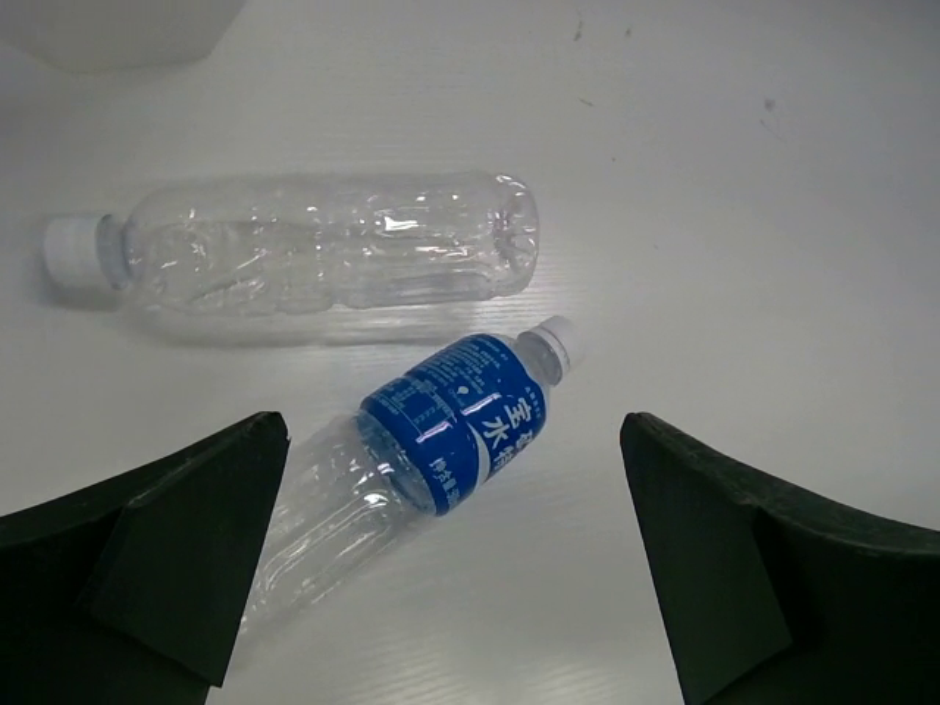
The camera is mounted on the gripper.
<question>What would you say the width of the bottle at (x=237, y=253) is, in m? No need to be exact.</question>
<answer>Approximately 0.08 m.</answer>
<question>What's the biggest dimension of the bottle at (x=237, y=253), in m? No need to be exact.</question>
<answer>Approximately 0.24 m.</answer>
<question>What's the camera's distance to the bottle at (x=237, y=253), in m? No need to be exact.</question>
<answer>Approximately 0.28 m.</answer>
